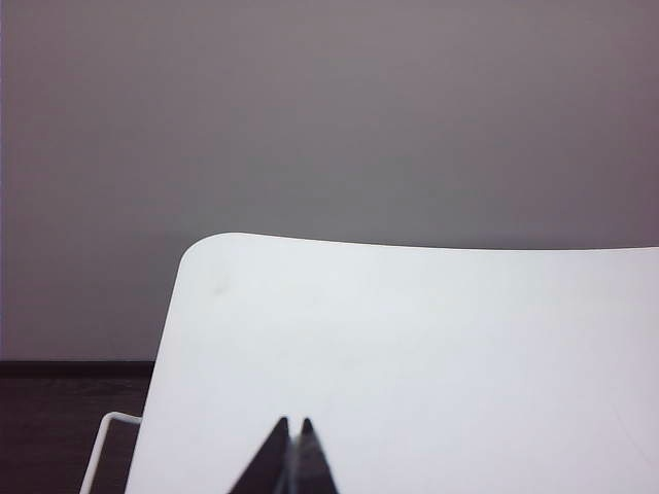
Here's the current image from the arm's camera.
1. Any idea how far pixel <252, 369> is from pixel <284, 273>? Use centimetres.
It comes to 11.4cm.
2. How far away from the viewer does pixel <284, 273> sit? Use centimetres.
That's 44.0cm.
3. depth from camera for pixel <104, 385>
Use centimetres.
Its depth is about 109.4cm.
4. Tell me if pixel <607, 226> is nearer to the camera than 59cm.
No
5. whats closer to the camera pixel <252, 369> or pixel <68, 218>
That would be pixel <252, 369>.
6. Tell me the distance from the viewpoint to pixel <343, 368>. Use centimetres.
I'd estimate 35.8cm.
